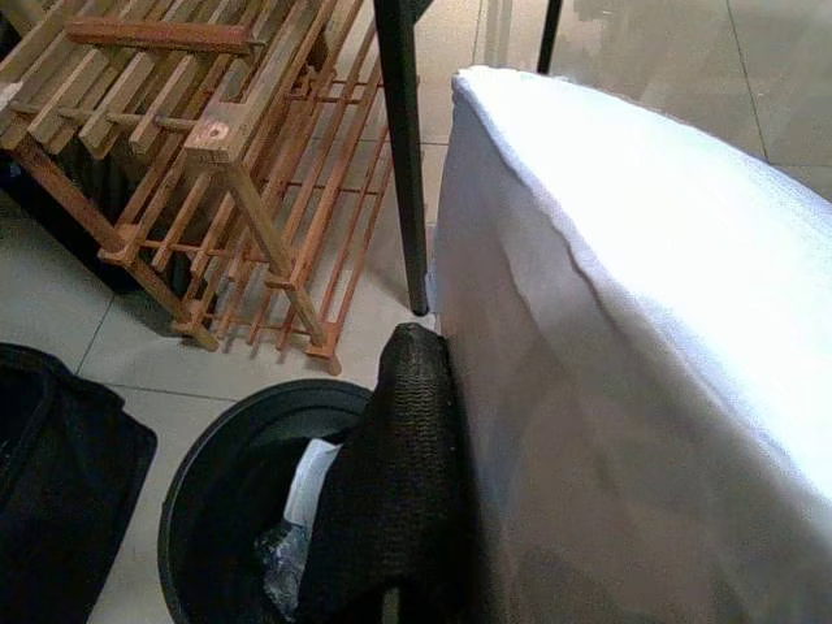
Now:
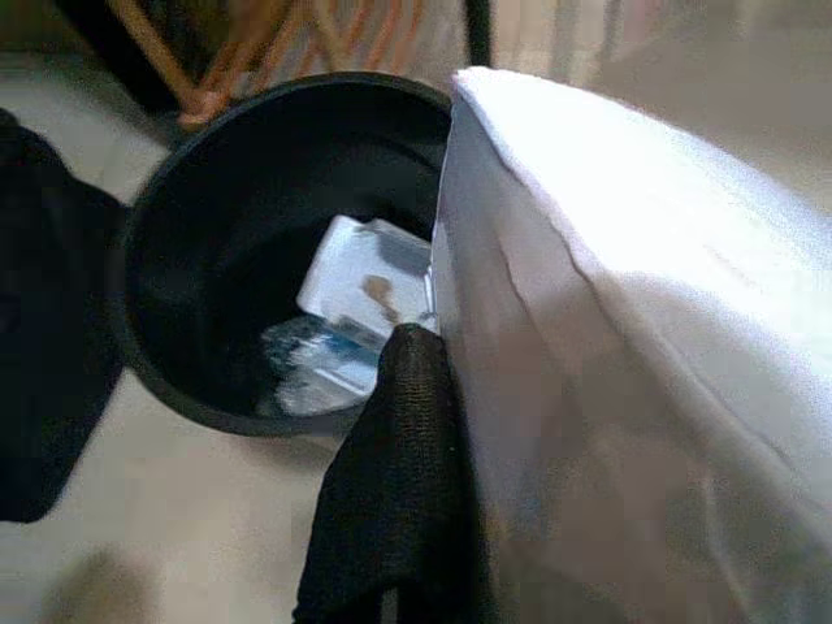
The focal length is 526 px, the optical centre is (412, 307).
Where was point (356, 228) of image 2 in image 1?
[325, 448]
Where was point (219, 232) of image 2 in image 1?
[227, 478]
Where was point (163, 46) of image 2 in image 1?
[166, 290]
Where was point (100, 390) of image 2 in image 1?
[97, 570]
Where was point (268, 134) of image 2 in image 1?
[268, 411]
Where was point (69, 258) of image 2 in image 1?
[84, 471]
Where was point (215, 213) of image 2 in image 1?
[225, 468]
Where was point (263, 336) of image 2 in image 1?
[253, 541]
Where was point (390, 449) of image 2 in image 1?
on the gripper
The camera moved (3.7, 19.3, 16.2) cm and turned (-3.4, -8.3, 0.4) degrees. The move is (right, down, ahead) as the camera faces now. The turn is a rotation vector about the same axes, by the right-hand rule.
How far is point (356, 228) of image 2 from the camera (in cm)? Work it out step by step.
In image 1: (325, 448)
Lens distortion: small
With the camera's turn undone = (325, 448) rotated by (3.4, 8.3, -0.4) degrees = (404, 414)
Parallax in y = 414 - 228 = 186 px
Pixels from centre = 414 - 307 = 107 px
Depth = (focal length × move down - pixels from centre × move ahead) / parallax = (526 × 19.3 - 107 × 16.2) / 186 = (10151.8 - 1733.4) / 186 = 8418.4 / 186 = 45.3 cm
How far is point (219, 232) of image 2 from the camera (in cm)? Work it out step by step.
In image 1: (227, 478)
Lens distortion: small
With the camera's turn undone = (227, 478) rotated by (3.4, 8.3, -0.4) degrees = (312, 439)
Parallax in y = 439 - 232 = 207 px
Pixels from centre = 439 - 307 = 132 px
Depth = (focal length × move down - pixels from centre × move ahead) / parallax = (526 × 19.3 - 132 × 16.2) / 207 = (10151.8 - 2138.4) / 207 = 8013.4 / 207 = 38.7 cm
